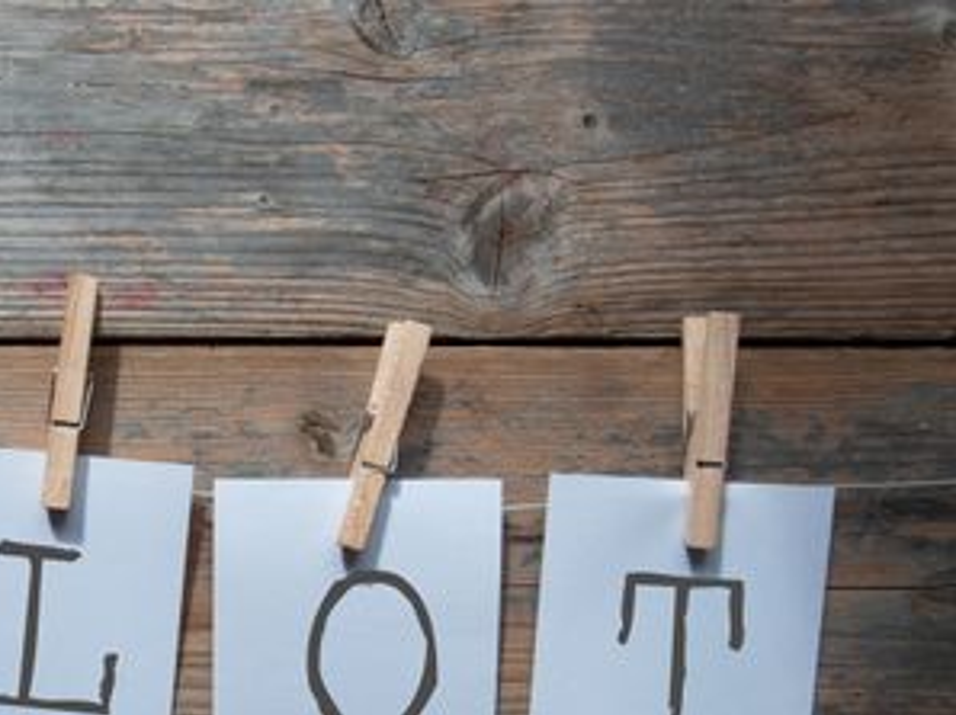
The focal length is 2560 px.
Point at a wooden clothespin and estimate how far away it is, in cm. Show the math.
Pixel: (707, 421)
Edge pixels: (704, 549), (710, 312)
Size in pixels = sqrt((710 - 704)^2 + (549 - 312)^2) = 237 px
Real size ≈ 7.2 cm
Distance from the camera = focal length * real size / size in pixels = 2560 * 7.2 / 237 = 77.8 cm
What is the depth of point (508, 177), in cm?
79.1
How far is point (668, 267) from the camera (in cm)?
79.1
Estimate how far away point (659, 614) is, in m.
0.786
